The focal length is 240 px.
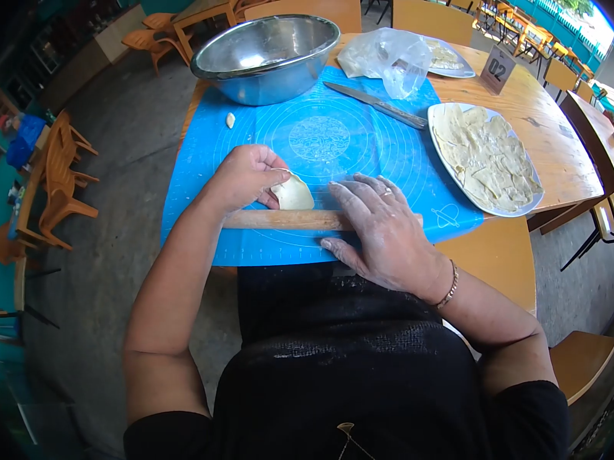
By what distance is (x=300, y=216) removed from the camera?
28.1 cm

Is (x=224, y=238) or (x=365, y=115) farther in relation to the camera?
(x=365, y=115)

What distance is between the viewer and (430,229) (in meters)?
0.291

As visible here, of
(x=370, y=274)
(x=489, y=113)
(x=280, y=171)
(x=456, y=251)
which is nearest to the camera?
(x=370, y=274)

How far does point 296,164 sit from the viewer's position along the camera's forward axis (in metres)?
0.337

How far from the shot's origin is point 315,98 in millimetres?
377

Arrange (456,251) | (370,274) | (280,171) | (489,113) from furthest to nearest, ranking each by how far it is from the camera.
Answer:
(456,251) > (489,113) > (280,171) > (370,274)

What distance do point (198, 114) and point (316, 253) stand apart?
0.371 meters

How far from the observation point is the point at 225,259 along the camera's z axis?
11.66 inches

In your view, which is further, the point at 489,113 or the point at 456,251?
the point at 456,251

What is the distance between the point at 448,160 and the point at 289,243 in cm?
26.8

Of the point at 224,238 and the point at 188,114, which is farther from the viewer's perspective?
the point at 188,114

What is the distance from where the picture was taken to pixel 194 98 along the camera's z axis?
429mm

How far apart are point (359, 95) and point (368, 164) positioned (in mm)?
153

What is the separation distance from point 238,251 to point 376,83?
398mm

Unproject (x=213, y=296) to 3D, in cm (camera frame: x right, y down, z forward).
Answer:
(-41.6, 29.2, 96.5)

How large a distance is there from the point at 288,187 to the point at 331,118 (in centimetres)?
15.3

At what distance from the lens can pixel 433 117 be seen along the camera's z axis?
321 mm

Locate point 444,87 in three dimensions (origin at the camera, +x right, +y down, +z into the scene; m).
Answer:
(0.293, -0.313, 0.378)

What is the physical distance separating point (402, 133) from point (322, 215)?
0.208m

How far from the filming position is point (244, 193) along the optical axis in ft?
0.800

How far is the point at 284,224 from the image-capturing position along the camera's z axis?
0.283 m

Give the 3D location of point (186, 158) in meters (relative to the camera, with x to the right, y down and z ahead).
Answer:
(-0.211, -0.125, 0.363)
